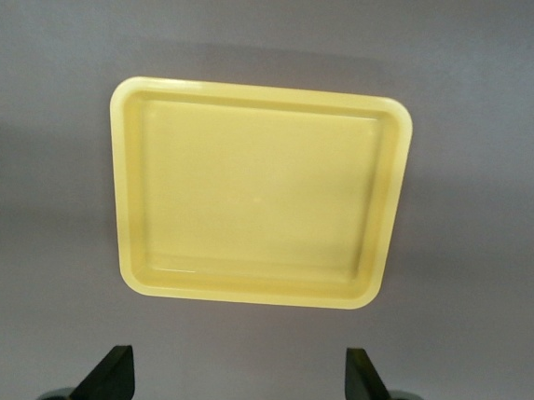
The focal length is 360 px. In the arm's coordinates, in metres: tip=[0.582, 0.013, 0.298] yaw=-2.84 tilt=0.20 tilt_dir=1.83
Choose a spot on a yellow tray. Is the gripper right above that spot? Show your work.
Yellow tray: at (258, 193)
Spot straight below the gripper: (258, 198)
Offset right in the picture ~ 0.000 m
Offset up in the picture ~ 0.007 m
Picture right, in the arm's axes = (cos(yaw), sin(yaw)) = (cos(-2.84), sin(-2.84)) = (-0.955, -0.297)
Picture up, in the arm's axes = (-sin(yaw), cos(yaw)) = (0.297, -0.955)
Move = offset right * picture right + offset up * picture up = 0.000 * (-0.955, -0.297) + 0.007 * (0.297, -0.955) = (0.002, -0.007) m
New position = tip + move = (0.582, 0.013) + (0.002, -0.007) = (0.584, 0.006) m
Distance to move = sqrt(0.002**2 + (-0.007)**2) = 0.007 m
Lined up (within 0.02 m)? 0.007 < 0.02, so yes
